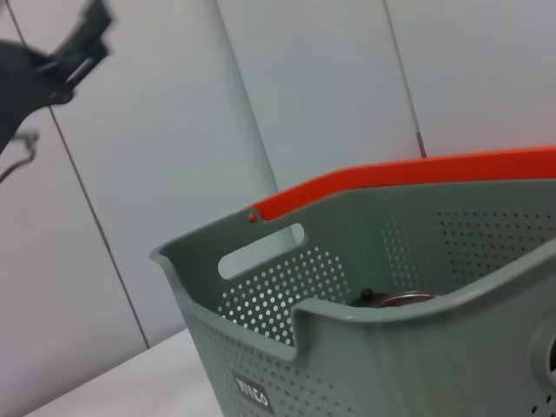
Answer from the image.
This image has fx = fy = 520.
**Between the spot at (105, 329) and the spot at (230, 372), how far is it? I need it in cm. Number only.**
47.0

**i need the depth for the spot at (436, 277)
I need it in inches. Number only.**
21.6

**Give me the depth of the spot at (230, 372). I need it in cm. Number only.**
40.7

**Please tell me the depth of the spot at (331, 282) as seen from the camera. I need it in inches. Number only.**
24.1

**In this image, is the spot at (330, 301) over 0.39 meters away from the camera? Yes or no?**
Yes.

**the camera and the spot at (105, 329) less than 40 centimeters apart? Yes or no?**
No.

